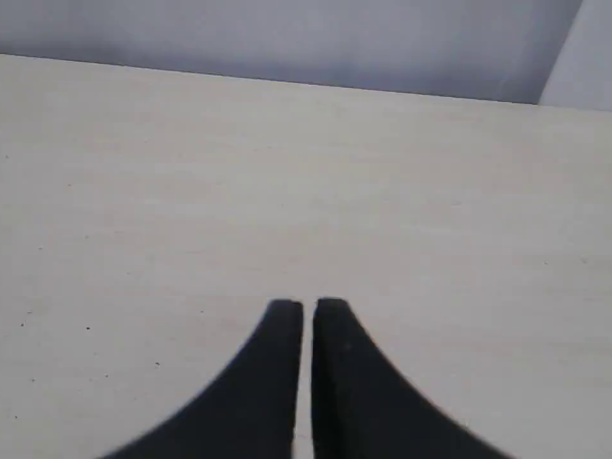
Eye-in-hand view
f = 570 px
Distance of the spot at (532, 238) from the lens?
approx. 457 mm

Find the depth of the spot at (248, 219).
approx. 441 mm

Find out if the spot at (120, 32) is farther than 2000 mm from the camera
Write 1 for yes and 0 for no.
0

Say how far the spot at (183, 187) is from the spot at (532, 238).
approx. 283 mm

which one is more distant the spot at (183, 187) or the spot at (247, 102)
the spot at (247, 102)

